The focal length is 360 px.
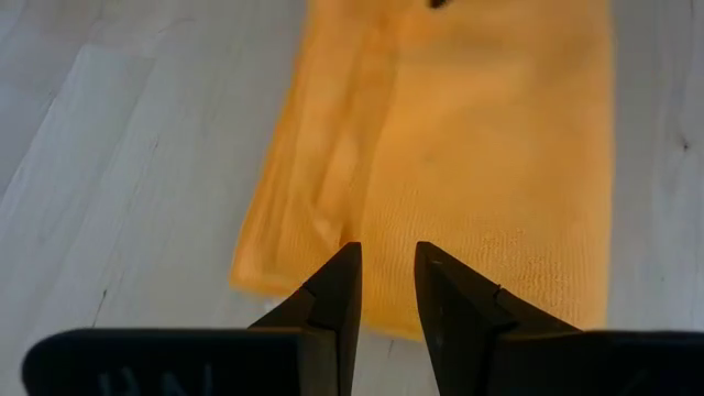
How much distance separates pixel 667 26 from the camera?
0.212m

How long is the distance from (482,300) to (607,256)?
0.457 ft

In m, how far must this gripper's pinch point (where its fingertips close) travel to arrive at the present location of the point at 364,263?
0.059

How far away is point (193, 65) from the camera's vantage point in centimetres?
20.9

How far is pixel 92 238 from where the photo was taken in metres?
0.181

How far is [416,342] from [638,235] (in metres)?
0.125

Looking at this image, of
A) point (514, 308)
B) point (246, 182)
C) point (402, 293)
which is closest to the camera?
point (514, 308)

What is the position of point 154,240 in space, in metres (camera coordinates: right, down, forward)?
(-0.102, 0.020, 0.180)

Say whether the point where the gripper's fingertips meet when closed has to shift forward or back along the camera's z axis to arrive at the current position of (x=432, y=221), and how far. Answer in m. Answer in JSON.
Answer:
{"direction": "forward", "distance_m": 0.063}

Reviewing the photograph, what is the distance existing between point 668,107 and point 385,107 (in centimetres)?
16.0

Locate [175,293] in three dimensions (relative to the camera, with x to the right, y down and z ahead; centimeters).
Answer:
(-8.8, 4.5, 17.3)

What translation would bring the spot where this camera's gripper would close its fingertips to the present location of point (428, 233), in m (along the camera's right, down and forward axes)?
(0.025, -0.004, 0.061)

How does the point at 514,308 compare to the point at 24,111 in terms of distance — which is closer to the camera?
the point at 514,308

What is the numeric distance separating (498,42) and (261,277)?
0.583 ft

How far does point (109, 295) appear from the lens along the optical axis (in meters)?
0.173

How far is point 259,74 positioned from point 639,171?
216 mm

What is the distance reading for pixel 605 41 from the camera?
0.196 meters

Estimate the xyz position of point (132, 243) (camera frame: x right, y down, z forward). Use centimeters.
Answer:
(-11.3, 2.1, 18.0)

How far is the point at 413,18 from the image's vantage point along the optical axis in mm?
202

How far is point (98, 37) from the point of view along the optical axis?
0.216 meters

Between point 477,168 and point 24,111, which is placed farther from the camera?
point 24,111

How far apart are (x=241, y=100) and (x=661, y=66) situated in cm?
24.4

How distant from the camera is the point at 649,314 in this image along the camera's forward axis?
0.548 ft

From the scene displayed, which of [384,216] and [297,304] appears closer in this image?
[297,304]

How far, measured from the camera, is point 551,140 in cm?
18.1

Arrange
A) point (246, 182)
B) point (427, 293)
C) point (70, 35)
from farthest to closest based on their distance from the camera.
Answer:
point (70, 35)
point (246, 182)
point (427, 293)

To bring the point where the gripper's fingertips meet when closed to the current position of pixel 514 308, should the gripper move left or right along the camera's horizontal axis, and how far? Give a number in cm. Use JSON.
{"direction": "right", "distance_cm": 1.9}
